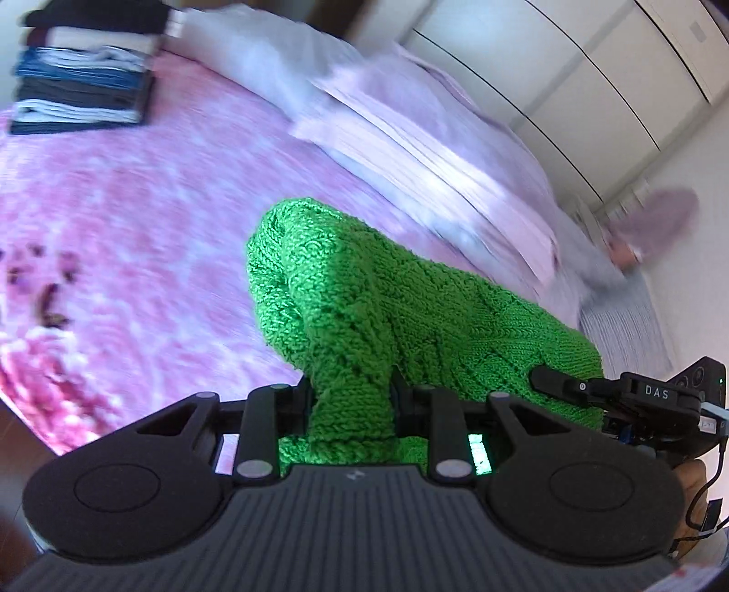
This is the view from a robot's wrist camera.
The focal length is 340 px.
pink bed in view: Yep
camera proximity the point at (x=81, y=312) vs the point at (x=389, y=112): The point at (x=81, y=312)
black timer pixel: Not found
